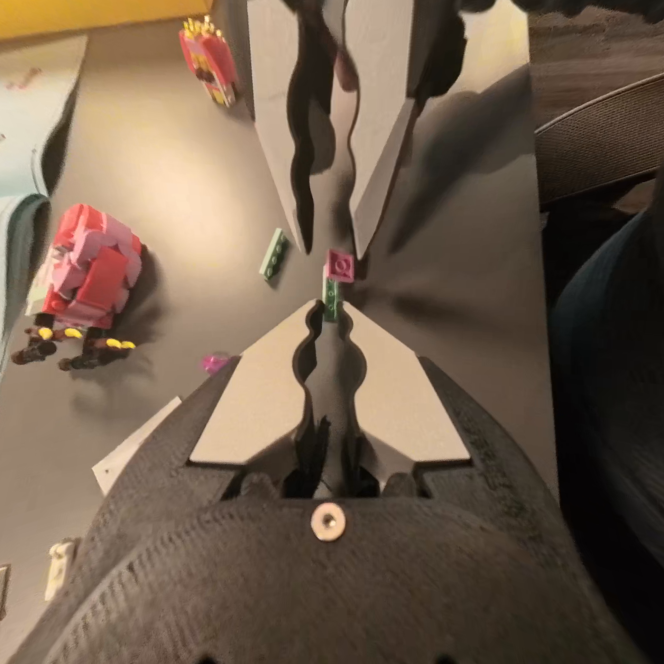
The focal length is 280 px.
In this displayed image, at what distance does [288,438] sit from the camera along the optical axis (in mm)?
69

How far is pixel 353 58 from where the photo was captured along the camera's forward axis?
0.345 feet

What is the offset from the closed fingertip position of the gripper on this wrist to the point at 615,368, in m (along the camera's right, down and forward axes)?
(0.159, 0.035, 0.005)

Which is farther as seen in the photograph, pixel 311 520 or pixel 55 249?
pixel 55 249

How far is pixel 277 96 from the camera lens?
0.401ft

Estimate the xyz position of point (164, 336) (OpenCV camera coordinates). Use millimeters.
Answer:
(-102, 3, 169)

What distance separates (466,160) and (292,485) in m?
0.22

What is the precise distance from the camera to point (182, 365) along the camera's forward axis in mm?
162

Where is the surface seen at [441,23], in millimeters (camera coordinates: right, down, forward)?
(37, -104, 94)

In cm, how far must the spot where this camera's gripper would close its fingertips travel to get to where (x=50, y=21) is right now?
40.5

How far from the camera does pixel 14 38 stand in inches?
11.11

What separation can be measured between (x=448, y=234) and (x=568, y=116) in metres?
0.23

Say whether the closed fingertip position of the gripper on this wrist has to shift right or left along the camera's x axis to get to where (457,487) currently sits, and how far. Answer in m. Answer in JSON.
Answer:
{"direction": "right", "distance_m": 0.027}

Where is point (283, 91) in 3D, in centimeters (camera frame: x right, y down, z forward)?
(-2.1, -10.4, 12.0)

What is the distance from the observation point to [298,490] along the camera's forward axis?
136mm

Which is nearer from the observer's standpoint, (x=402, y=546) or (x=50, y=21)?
(x=402, y=546)

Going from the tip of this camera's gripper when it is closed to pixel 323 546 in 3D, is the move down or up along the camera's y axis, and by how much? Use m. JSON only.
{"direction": "down", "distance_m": 0.051}

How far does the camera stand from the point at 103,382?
0.16 metres

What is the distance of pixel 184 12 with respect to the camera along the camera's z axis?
0.26 meters

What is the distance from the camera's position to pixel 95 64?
0.26m

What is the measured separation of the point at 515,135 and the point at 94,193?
30.1 cm

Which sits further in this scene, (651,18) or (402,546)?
(651,18)

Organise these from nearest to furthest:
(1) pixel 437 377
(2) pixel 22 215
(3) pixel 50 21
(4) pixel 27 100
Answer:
(1) pixel 437 377 < (2) pixel 22 215 < (4) pixel 27 100 < (3) pixel 50 21

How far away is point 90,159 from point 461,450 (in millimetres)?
316

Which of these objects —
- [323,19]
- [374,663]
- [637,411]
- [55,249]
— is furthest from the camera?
[55,249]

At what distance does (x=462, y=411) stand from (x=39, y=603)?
0.21m

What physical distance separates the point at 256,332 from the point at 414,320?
0.09m
